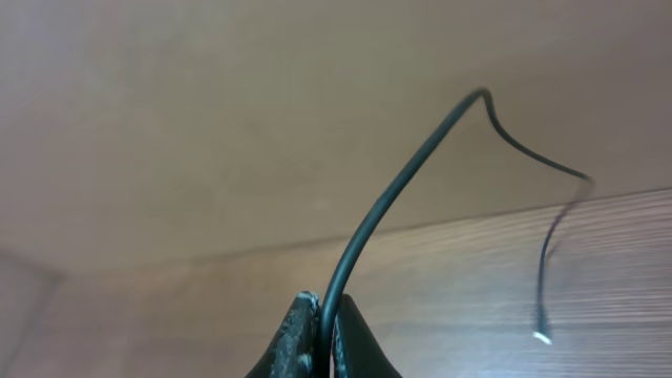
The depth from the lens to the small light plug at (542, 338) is 17 inches.
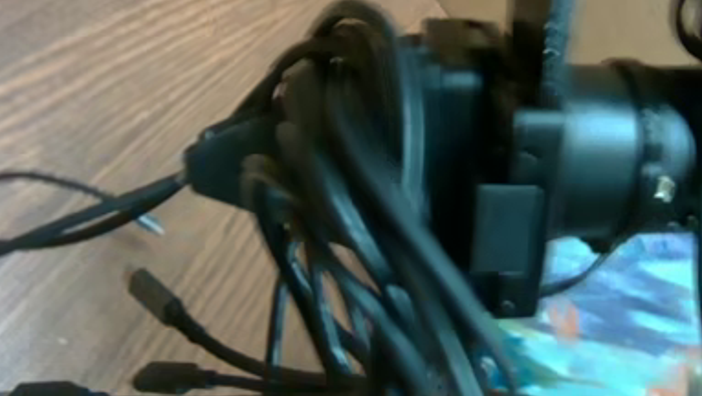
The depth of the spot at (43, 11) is 18 inches.
